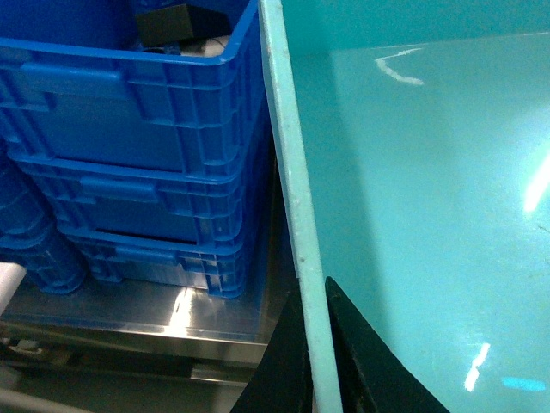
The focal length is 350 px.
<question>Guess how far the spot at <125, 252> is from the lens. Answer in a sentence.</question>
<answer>Along the camera's viewing axis, the spot at <125, 252> is 60 centimetres out.</answer>
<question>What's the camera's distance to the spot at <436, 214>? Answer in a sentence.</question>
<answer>The estimated depth of the spot at <436, 214> from the camera is 16 centimetres.</answer>
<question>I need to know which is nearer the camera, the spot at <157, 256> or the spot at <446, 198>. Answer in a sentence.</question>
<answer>In the comparison between the spot at <157, 256> and the spot at <446, 198>, the closer to the camera is the spot at <446, 198>.</answer>
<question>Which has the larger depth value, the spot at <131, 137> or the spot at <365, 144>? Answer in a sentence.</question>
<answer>Out of the spot at <131, 137> and the spot at <365, 144>, the one further from the camera is the spot at <131, 137>.</answer>
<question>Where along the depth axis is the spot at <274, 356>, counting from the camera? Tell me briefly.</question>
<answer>The spot at <274, 356> sits 7 centimetres from the camera.</answer>
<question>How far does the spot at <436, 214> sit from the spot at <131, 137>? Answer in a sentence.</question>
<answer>The distance of the spot at <131, 137> from the spot at <436, 214> is about 36 centimetres.</answer>
